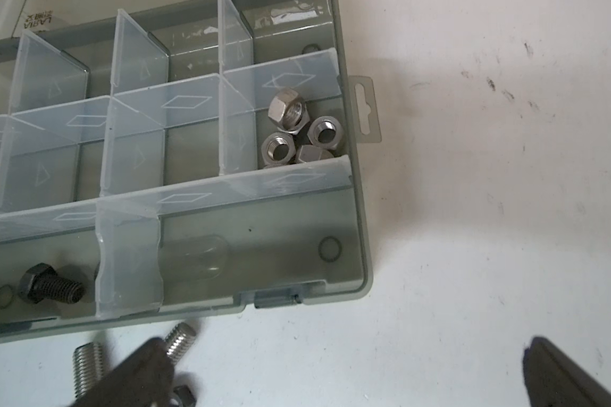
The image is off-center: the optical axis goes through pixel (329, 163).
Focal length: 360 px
how far away is the black nut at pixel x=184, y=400 from the gripper's fingertips in x, y and z? use cm and camera axes x right, y down, z forward, measuring from the fingertips. Answer: (-9.5, 8.6, 12.2)
Find the displacement vector from the gripper fingertips to the stored black screw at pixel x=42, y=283, in cm, with components along the camera axes, x right, y down, z forward. Answer: (-20.4, 2.8, 14.9)
